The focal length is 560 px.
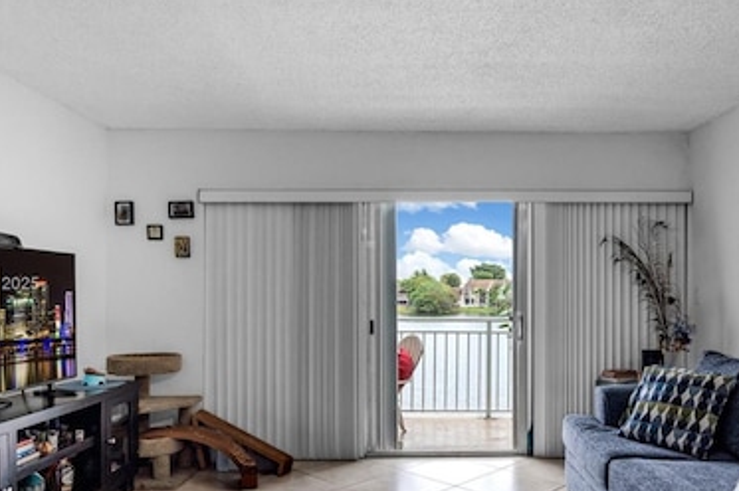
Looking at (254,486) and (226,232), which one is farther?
(226,232)

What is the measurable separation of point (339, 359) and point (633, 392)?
6.63 ft

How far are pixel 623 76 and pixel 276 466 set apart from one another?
3263 millimetres

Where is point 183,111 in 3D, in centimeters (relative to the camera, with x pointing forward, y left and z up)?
(389, 121, 86)

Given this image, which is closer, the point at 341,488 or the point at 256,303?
the point at 341,488

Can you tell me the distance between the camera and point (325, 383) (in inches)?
162

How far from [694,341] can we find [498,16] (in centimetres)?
287

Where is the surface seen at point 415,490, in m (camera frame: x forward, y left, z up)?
(3.41, -0.29, -1.54)

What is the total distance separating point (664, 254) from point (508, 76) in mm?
1998

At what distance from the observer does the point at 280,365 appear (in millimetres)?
4145

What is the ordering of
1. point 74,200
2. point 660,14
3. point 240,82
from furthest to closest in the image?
point 74,200
point 240,82
point 660,14

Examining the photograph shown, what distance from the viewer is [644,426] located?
2799 millimetres

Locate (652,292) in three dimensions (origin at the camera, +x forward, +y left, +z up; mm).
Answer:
(3923, -2079, -343)

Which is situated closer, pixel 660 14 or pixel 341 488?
pixel 660 14

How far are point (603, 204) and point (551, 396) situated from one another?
4.88 feet

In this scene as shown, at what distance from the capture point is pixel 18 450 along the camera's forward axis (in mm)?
2684

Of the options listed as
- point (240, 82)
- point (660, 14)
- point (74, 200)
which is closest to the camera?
point (660, 14)

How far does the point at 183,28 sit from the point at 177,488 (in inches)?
106

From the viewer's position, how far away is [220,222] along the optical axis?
4.24 meters

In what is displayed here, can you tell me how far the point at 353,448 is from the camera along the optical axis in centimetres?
405

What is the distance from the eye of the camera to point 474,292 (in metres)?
5.29

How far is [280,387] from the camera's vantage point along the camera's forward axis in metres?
4.13

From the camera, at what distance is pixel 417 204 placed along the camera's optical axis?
435 centimetres
